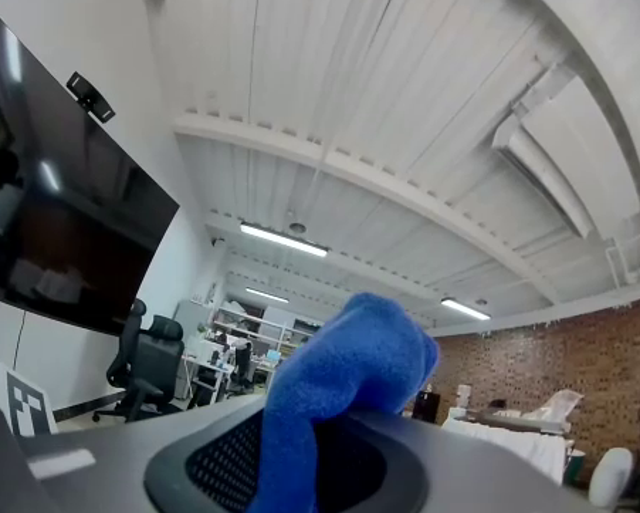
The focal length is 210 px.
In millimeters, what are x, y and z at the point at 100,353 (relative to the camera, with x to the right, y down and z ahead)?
(-2018, 818, 1236)

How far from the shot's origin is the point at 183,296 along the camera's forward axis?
9.831 ft

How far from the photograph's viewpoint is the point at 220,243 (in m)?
3.948

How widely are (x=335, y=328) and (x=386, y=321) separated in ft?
0.073

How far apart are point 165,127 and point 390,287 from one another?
4237 mm

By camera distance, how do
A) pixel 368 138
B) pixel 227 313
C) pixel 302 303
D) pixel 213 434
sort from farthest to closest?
pixel 302 303 → pixel 227 313 → pixel 368 138 → pixel 213 434

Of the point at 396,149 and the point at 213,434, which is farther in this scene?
the point at 396,149

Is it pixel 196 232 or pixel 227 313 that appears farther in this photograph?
pixel 227 313

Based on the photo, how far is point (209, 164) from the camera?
2323mm

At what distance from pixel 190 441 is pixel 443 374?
5.710 meters

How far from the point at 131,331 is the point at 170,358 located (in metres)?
0.473

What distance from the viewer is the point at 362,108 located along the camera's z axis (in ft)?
5.097

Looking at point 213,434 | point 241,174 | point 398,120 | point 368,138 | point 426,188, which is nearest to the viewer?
point 213,434

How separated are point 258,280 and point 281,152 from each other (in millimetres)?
3036

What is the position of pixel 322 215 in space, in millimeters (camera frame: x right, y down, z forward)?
(41, -544, 2851)

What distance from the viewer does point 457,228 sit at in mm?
2142

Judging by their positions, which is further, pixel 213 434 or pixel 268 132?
pixel 268 132

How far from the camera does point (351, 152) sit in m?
1.954

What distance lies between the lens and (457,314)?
14.407ft

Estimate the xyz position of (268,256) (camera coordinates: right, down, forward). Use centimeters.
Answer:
(-101.3, -1.4, 420.0)

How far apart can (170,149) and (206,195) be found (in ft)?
3.639

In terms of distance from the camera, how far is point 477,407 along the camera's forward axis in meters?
3.032

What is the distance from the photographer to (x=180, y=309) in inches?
108.47
